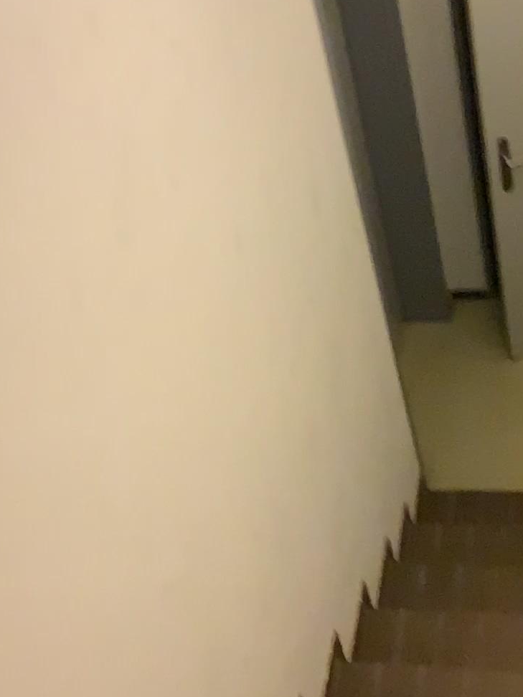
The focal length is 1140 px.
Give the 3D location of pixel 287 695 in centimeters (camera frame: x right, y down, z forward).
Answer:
(6, 72, 239)

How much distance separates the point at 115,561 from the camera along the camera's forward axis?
1609 millimetres

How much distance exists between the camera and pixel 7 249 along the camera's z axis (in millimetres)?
1366

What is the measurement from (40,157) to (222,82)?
0.73 m

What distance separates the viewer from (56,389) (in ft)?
4.81

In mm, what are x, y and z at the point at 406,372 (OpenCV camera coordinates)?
(590, 99, 4644)

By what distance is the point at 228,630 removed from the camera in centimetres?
204

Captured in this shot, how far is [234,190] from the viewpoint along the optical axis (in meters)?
2.13

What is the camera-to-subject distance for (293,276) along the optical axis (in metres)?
2.47

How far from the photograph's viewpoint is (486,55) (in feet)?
11.9

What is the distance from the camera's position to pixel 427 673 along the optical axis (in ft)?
9.30

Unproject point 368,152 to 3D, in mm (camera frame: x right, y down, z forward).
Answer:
(393, -722, 4170)

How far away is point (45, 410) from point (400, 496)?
2128 millimetres

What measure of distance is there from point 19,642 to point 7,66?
0.68 m

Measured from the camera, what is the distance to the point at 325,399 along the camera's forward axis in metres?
2.69
